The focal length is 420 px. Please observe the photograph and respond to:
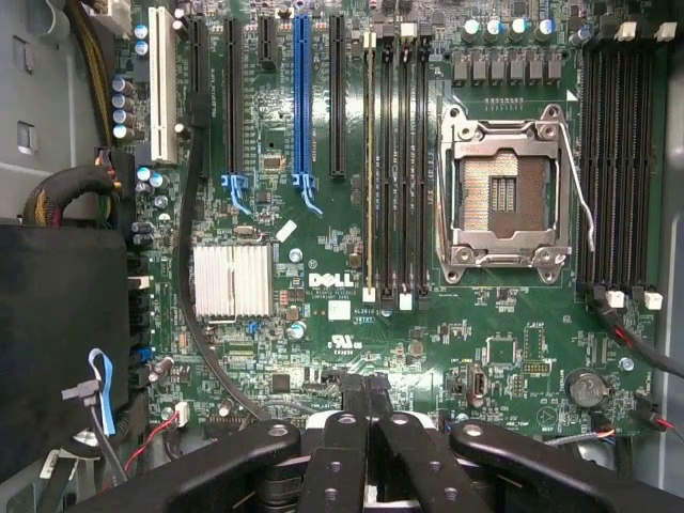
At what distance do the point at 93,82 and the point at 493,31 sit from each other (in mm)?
230

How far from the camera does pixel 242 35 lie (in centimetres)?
24.9

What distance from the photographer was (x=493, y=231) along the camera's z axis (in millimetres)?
245

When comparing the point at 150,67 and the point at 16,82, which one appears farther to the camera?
the point at 150,67

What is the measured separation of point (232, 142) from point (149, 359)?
0.145 metres

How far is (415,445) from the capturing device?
0.096m

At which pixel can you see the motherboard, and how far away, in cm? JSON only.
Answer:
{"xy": [321, 322], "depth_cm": 25.7}

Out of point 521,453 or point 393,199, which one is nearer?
point 521,453

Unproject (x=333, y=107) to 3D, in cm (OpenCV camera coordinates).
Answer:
(-0.4, -8.9, 24.3)

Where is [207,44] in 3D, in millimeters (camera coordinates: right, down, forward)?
(-79, -130, 249)

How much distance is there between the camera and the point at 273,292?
25.7 cm

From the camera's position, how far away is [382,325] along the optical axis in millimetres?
255

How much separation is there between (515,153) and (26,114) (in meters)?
0.254

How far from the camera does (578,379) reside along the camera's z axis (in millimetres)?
245

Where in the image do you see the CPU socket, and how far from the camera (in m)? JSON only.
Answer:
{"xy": [504, 193], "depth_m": 0.245}

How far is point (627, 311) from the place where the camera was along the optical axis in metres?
0.247

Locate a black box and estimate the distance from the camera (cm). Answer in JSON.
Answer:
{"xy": [55, 322], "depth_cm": 18.1}

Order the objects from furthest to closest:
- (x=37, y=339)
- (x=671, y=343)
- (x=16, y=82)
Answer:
1. (x=671, y=343)
2. (x=16, y=82)
3. (x=37, y=339)

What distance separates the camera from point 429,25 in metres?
0.225
